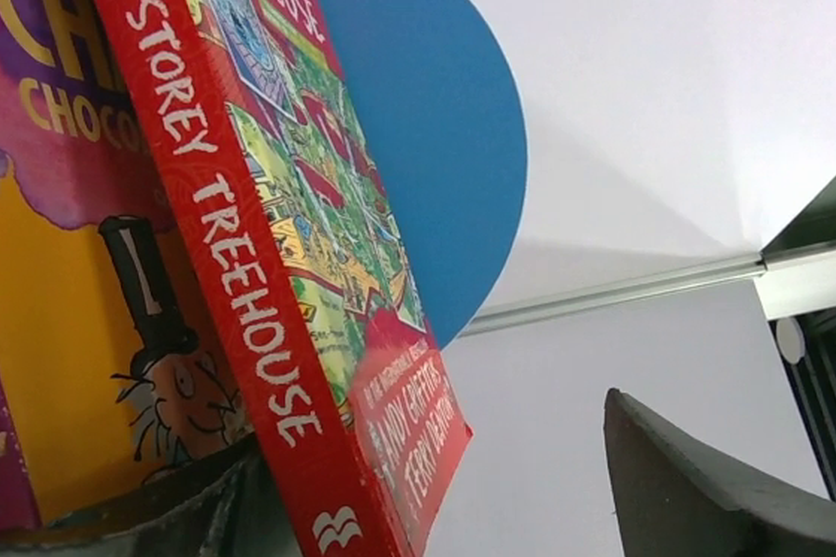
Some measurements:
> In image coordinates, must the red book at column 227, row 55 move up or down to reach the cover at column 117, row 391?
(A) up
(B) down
(B)
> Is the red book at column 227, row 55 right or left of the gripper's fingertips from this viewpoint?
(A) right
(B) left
(B)
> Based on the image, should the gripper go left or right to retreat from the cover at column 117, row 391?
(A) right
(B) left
(A)
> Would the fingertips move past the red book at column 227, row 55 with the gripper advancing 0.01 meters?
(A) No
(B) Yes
(A)
